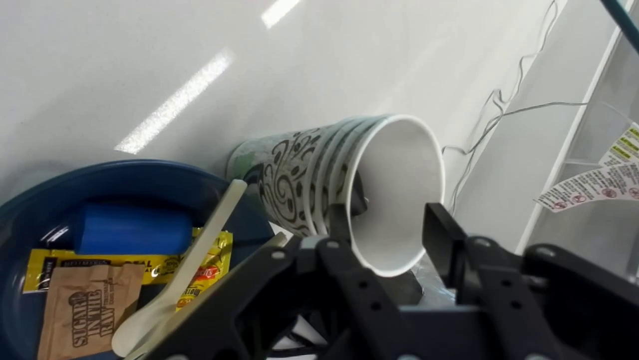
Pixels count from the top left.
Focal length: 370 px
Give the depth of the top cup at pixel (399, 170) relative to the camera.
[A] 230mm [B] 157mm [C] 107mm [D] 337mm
[A]
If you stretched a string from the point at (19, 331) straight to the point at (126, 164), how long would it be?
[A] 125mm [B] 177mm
[A]
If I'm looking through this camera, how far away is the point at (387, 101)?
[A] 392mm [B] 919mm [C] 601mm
[A]
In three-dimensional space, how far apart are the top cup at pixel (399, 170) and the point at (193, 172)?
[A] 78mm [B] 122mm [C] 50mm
[B]
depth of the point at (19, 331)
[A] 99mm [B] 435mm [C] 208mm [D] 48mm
[C]
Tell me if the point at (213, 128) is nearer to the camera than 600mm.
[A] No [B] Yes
[B]
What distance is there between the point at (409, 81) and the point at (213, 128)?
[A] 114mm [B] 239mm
[B]
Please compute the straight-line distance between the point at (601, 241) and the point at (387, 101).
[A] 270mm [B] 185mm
[A]
